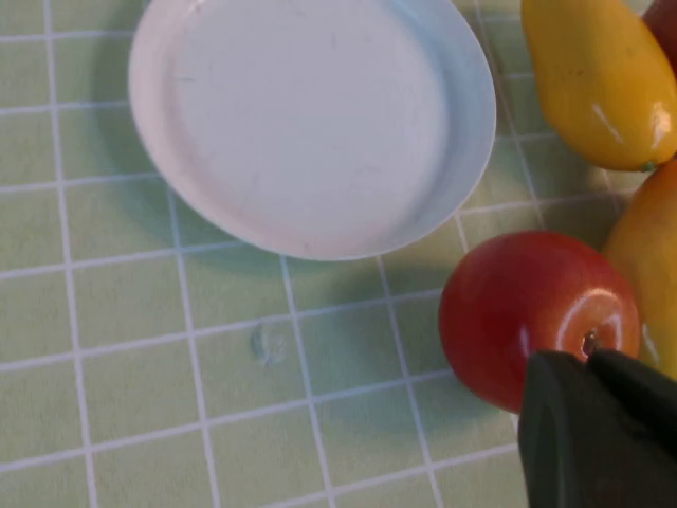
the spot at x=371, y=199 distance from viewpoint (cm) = 32.6
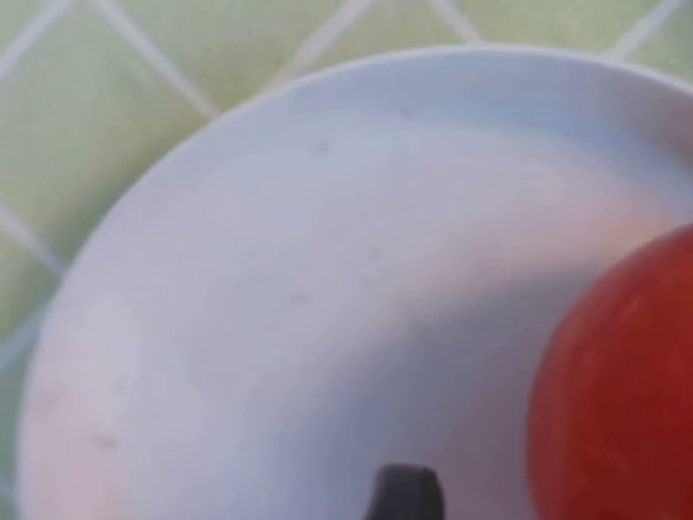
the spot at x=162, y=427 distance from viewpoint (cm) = 22.5
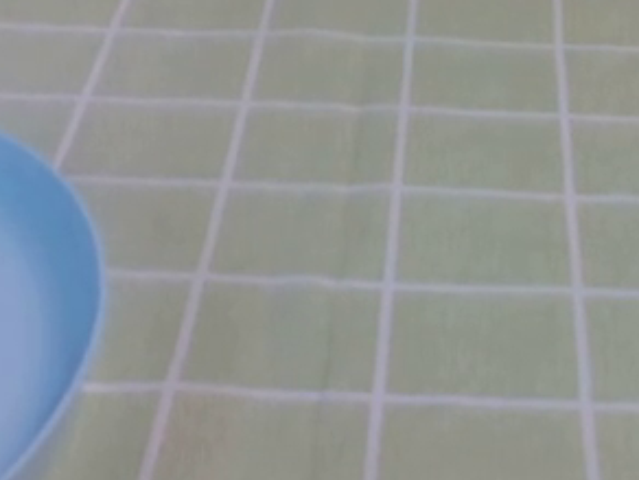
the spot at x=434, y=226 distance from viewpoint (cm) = 37.1
